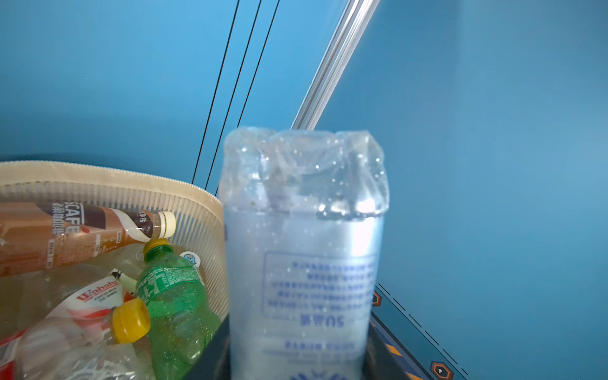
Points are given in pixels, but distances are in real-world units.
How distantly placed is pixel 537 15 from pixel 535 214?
0.981 ft

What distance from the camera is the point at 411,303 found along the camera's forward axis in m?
0.509

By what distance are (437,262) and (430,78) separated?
36.3 cm

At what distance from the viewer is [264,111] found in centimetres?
48.5

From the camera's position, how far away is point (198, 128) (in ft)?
1.280

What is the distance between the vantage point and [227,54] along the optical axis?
346 millimetres

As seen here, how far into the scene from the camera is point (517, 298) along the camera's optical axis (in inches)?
15.52

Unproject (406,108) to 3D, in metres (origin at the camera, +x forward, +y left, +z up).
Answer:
(0.460, -0.238, 0.158)

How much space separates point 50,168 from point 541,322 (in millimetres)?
747

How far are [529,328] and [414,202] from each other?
0.918 ft

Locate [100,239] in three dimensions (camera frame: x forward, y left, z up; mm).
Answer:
(214, 197, -50)

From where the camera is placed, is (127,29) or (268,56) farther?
(268,56)

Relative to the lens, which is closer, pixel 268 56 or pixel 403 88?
pixel 268 56

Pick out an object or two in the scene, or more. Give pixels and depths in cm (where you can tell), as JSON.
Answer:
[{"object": "green Sprite bottle", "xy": [171, 296], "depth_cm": 21.0}, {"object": "clear Wahaha bottle", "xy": [98, 312]}, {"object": "brown coffee bottle", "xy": [83, 233], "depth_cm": 20.2}]

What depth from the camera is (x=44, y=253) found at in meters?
0.183

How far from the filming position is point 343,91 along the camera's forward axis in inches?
21.03

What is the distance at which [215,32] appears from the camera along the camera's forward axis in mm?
313

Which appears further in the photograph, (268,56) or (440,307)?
(440,307)
